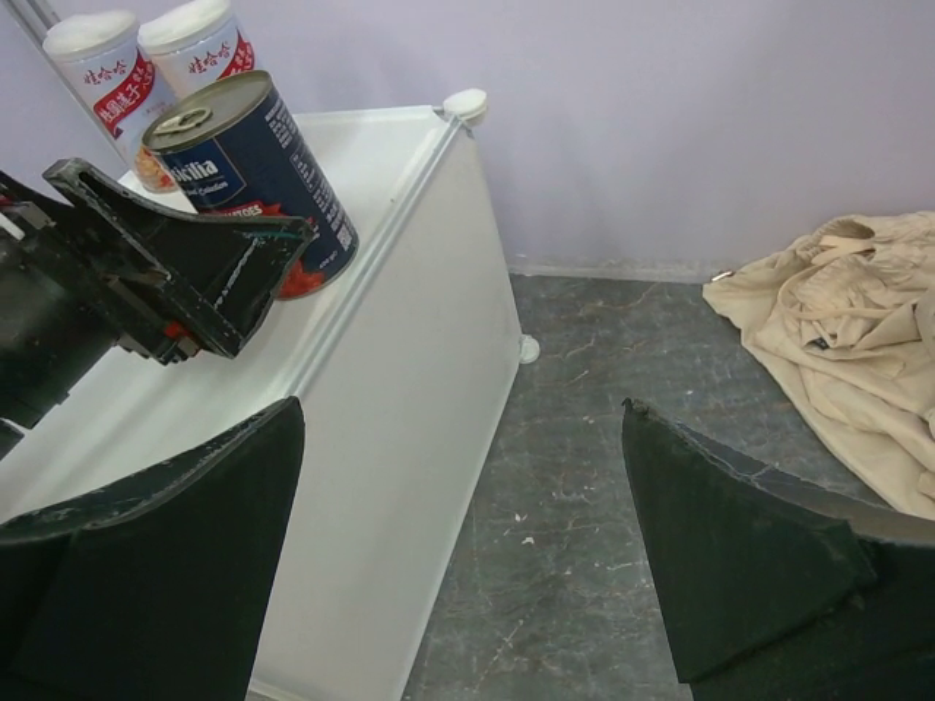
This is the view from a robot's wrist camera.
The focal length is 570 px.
**Question:** With the picture turned half a revolution, where would the gripper lie relative to the pale plastic lid near (193, 21), right or left?
**Answer:** Left

**Question:** Treating the picture as a map oriented with north at the top, which is further south: the dark can near (231, 146) or the pale plastic lid near (193, 21)?
**Answer:** The dark can

**Question:** When the dark can near (231, 146) is dragged toward the photo's centre, which side of it leads, left or right?
**Answer:** Right

**Question:** Turning the photo 90 degrees so its left edge becomes the bottom, would the dark can near (231, 146) be below or above the gripper?
**Answer:** Below

